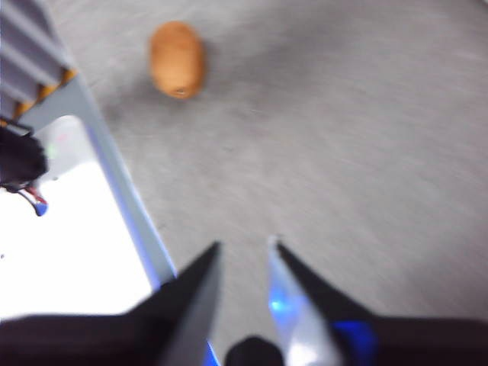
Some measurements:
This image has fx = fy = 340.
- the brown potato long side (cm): 8
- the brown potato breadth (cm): 5
